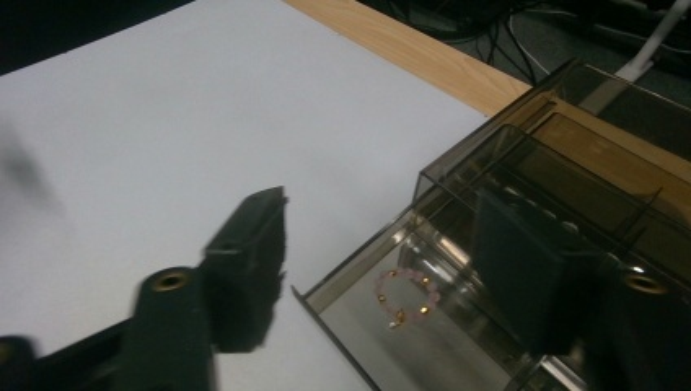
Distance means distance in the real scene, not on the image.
### I'm wondering how far the point at <321, 204> is from the point at <592, 338>. Tell me briefly.
Roughly 0.218 m.

### which is nearer, the point at <233, 85> or the point at <616, 124>
Answer in a sentence.
The point at <616, 124> is nearer.

### Give the depth of the point at <238, 106> relative to the camera. Tell me briefly.
Around 0.344 m.

### At what distance from the camera does the point at <592, 338> appear? Answer in a sentence.
I'd say 0.066 m.

### Compare the depth of the point at <321, 204> and the point at <331, 38>; which is closer to the camera? Answer in a sentence.
The point at <321, 204> is nearer.

### Say whether the point at <504, 300> is located less than 0.07 m from the camera that shot this.
no

### Give me the direct distance from the point at <238, 106> to the point at <504, 300>. Tell me briefly.
About 0.316 m apart.

### Calculate the distance from the point at <616, 124> to the point at <233, 85>. Tell me briefly.
0.323 m or so.

